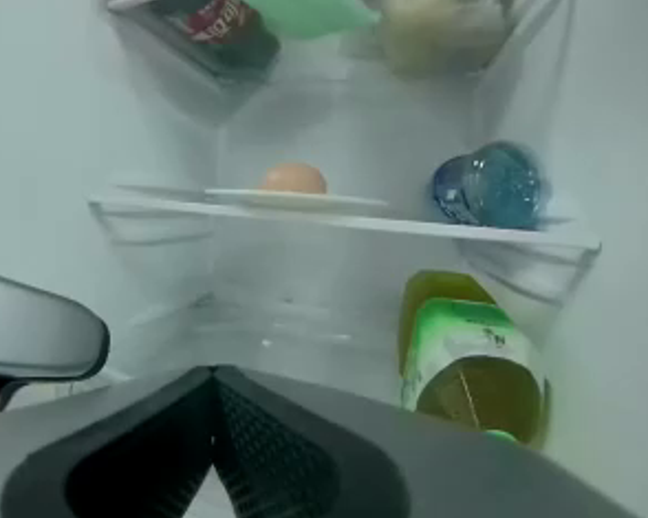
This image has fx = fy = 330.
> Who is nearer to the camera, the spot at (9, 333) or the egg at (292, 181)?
The spot at (9, 333)
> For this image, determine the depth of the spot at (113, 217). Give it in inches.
Roughly 11.7 inches
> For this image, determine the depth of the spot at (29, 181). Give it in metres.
Roughly 0.190 metres
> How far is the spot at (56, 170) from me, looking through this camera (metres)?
Roughly 0.215 metres
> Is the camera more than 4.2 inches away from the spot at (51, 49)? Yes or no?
Yes
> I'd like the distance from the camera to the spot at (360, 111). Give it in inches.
Roughly 19.1 inches
